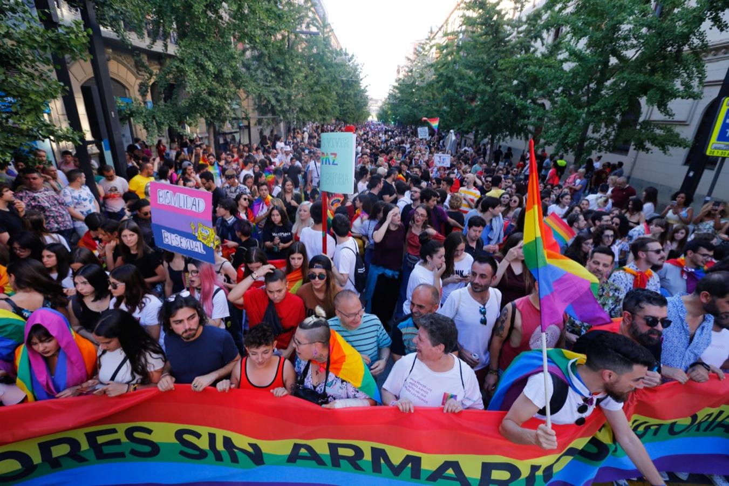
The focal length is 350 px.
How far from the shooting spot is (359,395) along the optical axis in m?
2.71

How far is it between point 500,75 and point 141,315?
1665 cm

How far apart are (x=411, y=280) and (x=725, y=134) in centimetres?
757

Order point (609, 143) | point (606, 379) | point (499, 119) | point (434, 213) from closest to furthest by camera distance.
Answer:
1. point (606, 379)
2. point (434, 213)
3. point (609, 143)
4. point (499, 119)

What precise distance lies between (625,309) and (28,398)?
4.69 meters

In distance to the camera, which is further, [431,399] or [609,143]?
[609,143]

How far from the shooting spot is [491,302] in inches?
128

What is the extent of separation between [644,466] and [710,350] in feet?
4.57

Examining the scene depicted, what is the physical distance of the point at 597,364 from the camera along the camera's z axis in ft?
7.17

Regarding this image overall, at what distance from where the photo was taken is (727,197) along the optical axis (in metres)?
11.1

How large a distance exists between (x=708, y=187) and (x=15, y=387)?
54.9 ft

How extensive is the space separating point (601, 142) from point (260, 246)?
1076 centimetres

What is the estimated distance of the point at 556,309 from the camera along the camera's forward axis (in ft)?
7.37

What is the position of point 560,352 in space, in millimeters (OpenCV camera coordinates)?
(1328, 739, 2375)

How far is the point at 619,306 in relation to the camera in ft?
12.6

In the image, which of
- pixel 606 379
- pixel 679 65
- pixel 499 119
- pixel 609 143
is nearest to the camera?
pixel 606 379

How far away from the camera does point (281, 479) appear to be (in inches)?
105

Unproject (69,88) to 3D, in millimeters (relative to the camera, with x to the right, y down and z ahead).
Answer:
(-4941, -2588, 5879)

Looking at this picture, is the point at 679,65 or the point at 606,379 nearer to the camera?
the point at 606,379

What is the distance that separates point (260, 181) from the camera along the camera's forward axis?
7430 mm

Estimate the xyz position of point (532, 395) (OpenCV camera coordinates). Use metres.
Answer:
(1.05, 0.95, 2.19)

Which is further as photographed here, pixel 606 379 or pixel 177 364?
pixel 177 364

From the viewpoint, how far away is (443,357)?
2.53 meters
